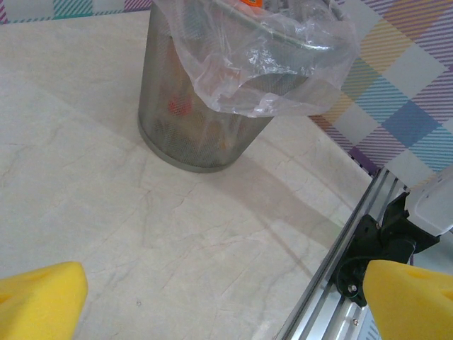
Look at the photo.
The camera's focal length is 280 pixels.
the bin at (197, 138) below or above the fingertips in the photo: Above
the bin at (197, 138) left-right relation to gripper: Left
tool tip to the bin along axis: 13 inches
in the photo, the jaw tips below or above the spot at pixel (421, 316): Above
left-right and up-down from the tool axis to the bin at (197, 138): 2 inches left and 3 inches down
